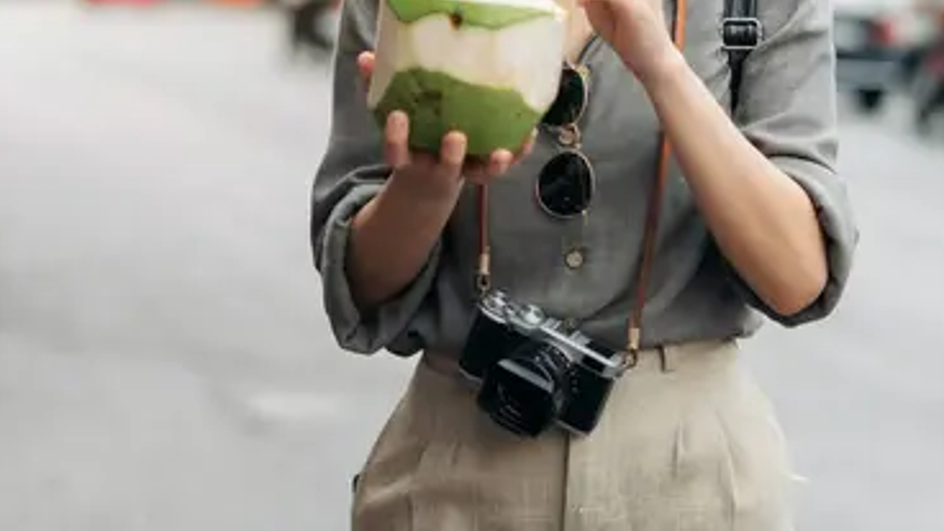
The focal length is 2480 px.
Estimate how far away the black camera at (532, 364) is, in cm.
230.9
